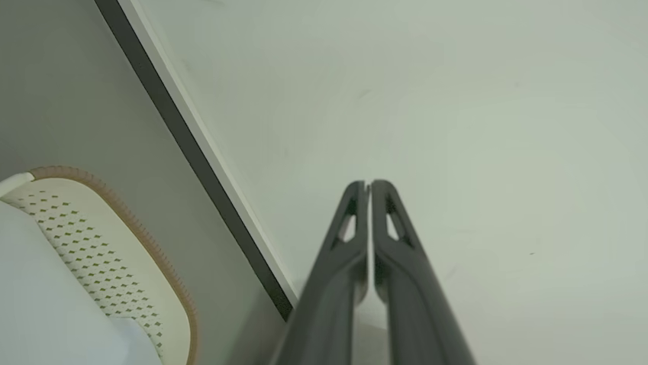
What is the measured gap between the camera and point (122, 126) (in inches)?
24.84

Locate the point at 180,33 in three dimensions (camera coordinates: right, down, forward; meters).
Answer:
(-0.236, -0.248, 0.624)

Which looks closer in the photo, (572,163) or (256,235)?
(572,163)

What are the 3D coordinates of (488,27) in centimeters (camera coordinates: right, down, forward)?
(24.3, -22.8, 51.6)

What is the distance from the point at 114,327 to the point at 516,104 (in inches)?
25.95

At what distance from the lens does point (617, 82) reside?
512 millimetres

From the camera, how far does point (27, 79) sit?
50.5cm

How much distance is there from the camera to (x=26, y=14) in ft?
1.685

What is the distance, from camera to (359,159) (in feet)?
2.221

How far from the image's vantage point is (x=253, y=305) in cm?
86.4

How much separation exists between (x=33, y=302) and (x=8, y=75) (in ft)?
0.940

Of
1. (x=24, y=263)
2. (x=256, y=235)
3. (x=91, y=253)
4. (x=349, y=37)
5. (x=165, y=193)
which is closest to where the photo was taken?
(x=24, y=263)

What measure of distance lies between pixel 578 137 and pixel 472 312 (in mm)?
450

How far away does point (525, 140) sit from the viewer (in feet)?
1.944

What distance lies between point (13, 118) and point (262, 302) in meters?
0.594

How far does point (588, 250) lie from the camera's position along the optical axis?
674mm

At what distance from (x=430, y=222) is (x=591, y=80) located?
36.5 centimetres

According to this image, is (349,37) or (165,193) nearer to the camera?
(349,37)

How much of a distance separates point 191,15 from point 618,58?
66.4 centimetres

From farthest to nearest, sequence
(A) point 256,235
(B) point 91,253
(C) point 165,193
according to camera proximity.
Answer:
(A) point 256,235
(C) point 165,193
(B) point 91,253

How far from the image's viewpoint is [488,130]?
1.958 ft

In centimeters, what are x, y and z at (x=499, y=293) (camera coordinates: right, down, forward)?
(37.6, 23.9, 77.5)

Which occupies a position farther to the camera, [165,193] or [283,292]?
[283,292]
